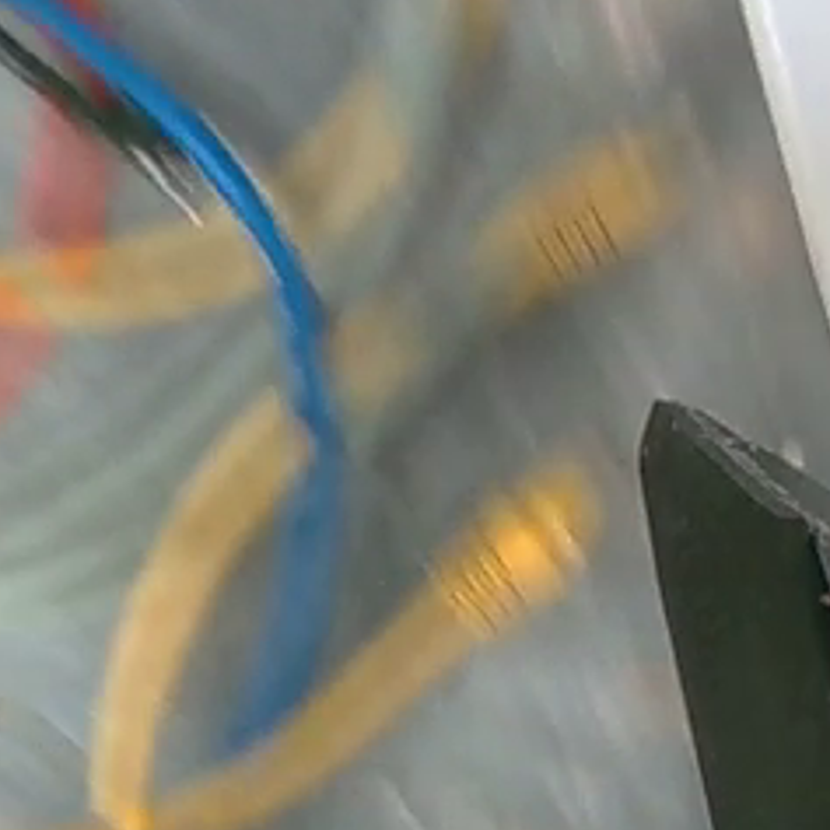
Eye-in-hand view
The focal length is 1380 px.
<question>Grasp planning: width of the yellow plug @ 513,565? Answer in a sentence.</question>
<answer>A grasp on the yellow plug @ 513,565 requires a jaw opening of about 0.9 in.</answer>
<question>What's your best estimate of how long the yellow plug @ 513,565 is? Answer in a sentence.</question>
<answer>From one end to the other, the yellow plug @ 513,565 is roughly 1.6 in.</answer>
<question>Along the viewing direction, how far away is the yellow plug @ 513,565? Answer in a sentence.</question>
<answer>The depth of the yellow plug @ 513,565 is 11.2 in.</answer>
